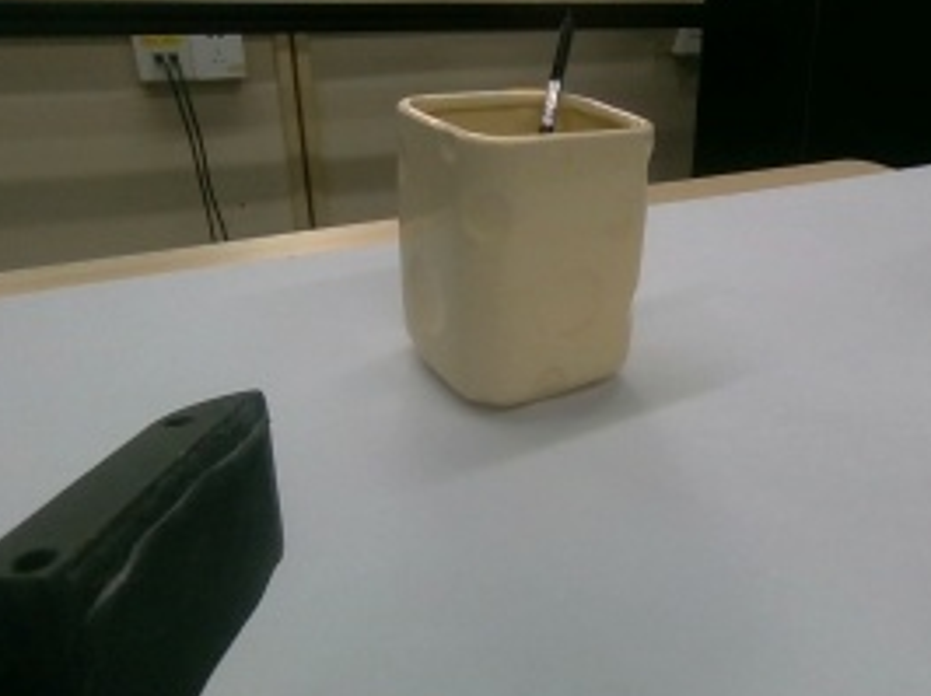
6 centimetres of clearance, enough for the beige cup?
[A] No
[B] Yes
[A]
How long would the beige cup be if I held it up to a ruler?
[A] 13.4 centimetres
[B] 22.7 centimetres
[A]
